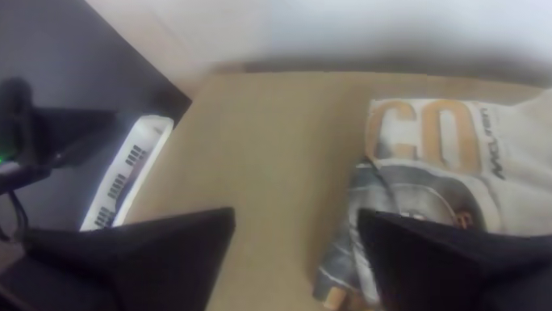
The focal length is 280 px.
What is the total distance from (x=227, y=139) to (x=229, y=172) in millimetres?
80

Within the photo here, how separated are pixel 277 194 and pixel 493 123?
10.66 inches

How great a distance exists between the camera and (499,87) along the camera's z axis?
240 millimetres

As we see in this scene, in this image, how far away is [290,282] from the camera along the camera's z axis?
0.286 meters

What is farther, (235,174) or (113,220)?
(113,220)

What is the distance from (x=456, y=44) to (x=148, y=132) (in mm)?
992

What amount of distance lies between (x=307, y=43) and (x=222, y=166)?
336 mm

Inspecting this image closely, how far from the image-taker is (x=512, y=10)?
9.39 inches

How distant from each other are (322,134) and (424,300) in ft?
1.059

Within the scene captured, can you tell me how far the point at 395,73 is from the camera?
13.76 inches

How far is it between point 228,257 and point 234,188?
108mm

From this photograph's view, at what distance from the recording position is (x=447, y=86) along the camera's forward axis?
28.9 centimetres

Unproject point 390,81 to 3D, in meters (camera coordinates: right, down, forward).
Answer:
(0.156, -0.102, 0.348)

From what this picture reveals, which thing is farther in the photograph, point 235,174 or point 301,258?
point 235,174

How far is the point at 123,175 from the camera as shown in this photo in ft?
3.074

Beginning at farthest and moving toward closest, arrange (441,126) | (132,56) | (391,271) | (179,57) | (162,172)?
(132,56)
(179,57)
(162,172)
(441,126)
(391,271)

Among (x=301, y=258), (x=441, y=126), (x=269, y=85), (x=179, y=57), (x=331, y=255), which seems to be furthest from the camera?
(x=179, y=57)

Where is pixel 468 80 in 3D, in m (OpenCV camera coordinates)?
(0.236, -0.091, 0.273)

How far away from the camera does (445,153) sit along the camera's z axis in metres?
0.189

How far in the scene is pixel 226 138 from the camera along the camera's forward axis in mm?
505

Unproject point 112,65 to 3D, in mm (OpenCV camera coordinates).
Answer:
(-922, -482, 1293)

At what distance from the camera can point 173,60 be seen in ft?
3.806

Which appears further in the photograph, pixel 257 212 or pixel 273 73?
pixel 273 73
